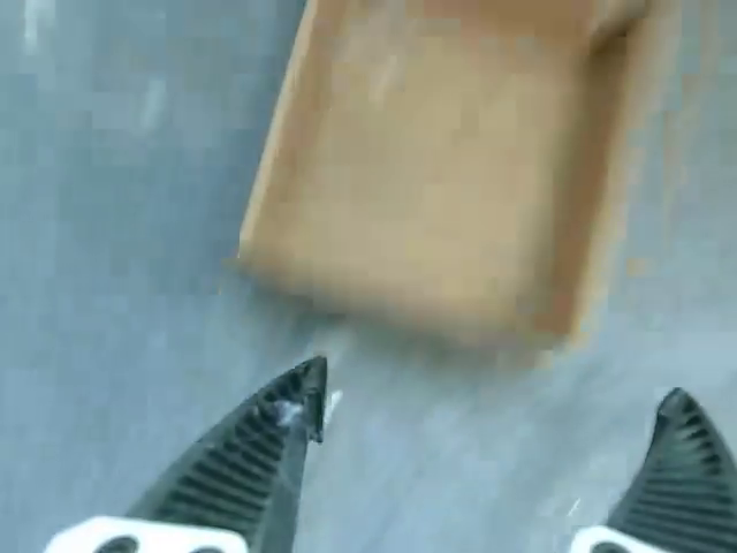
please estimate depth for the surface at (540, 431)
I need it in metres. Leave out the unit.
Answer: 0.249
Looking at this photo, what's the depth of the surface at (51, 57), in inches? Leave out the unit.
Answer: 10.4
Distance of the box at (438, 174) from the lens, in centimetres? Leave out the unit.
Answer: 26.2
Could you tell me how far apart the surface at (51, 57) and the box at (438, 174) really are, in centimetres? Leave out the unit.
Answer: 20.5
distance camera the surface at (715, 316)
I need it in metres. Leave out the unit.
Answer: 0.258
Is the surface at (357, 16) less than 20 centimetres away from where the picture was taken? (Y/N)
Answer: N.
